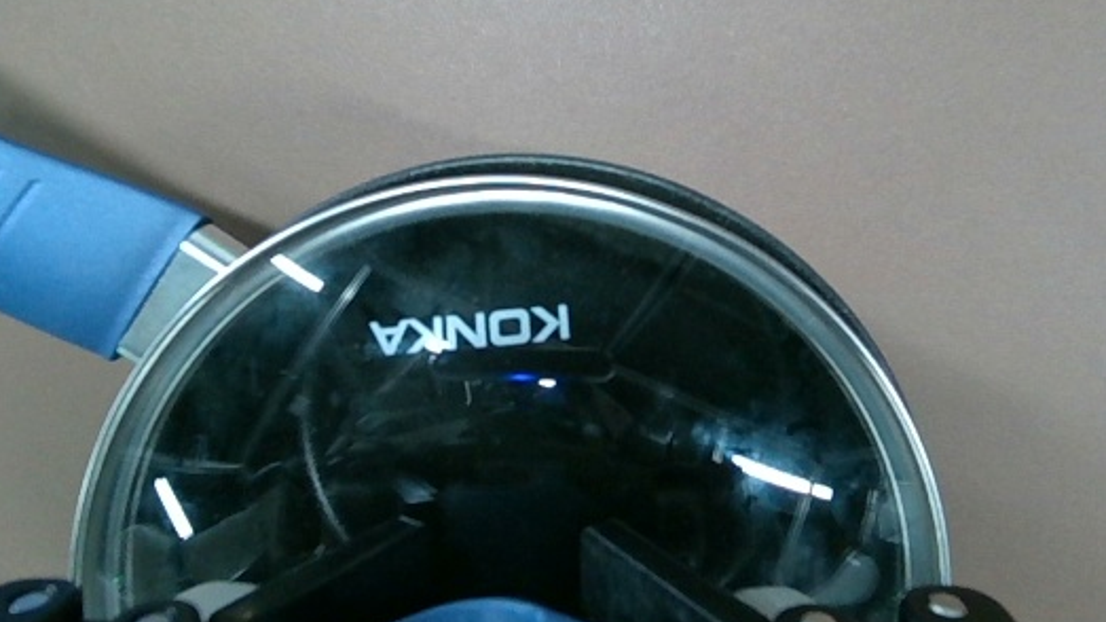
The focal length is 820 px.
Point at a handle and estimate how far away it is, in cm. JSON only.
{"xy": [56, 244], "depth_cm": 18.8}
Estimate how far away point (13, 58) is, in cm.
24.1
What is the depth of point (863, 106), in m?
0.23
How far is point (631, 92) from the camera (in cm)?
23.6
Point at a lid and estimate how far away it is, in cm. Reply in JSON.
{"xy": [525, 350], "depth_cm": 15.9}
